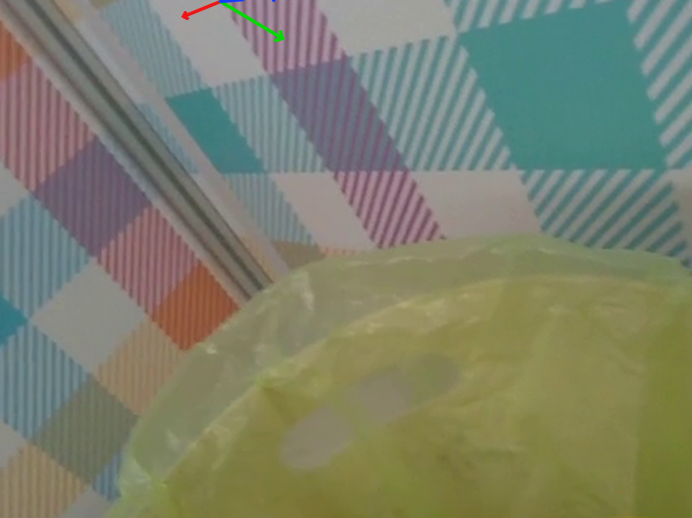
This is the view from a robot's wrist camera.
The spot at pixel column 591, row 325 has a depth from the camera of 22.6 cm.
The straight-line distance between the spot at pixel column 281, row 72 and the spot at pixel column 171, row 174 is 27.0 cm.
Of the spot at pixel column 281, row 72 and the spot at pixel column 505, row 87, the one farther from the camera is the spot at pixel column 281, row 72.
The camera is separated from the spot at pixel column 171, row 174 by 68.6 cm.
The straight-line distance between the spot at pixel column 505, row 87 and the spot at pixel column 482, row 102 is 2.0 cm.
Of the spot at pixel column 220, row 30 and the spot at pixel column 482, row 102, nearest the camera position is the spot at pixel column 482, row 102.
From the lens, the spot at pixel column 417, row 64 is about 36.9 cm away.
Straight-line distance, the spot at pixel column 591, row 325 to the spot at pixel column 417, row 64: 20.0 cm.
